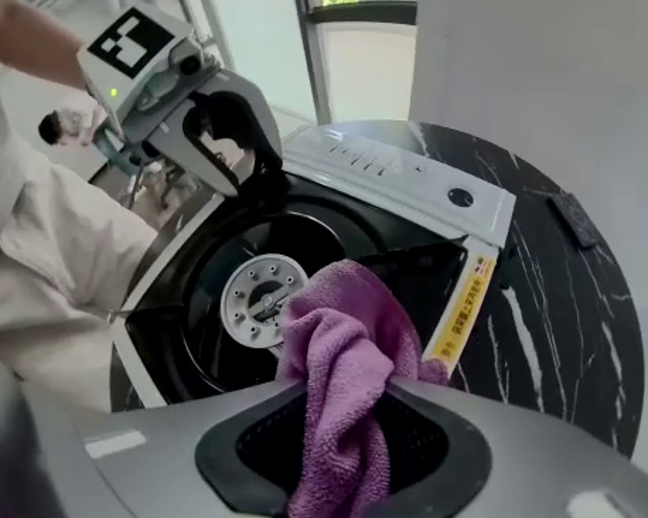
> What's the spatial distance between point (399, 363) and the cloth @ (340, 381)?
36mm
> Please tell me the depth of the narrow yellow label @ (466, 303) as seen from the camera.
117mm
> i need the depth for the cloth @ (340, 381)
83mm
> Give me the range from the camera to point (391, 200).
166mm
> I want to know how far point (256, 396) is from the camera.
75mm
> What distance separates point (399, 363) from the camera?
100mm
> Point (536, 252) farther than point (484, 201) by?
49mm
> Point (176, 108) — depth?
148mm
